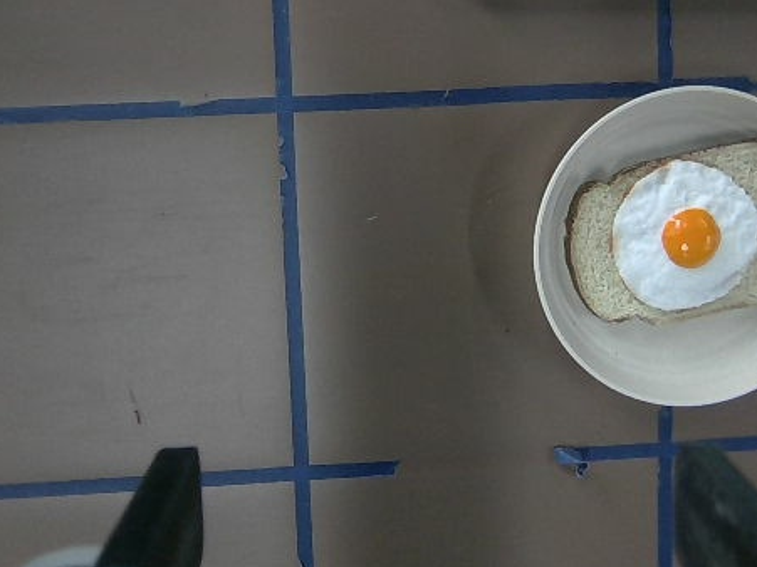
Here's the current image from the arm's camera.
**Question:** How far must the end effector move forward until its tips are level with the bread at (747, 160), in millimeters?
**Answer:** 327 mm

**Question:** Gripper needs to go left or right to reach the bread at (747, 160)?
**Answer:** right

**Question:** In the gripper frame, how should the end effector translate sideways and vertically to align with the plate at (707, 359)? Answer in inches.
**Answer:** 7.9 in right; 3.6 in down

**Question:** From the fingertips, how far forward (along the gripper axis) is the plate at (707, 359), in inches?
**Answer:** 13.2 in

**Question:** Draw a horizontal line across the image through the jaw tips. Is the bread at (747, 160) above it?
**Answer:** yes

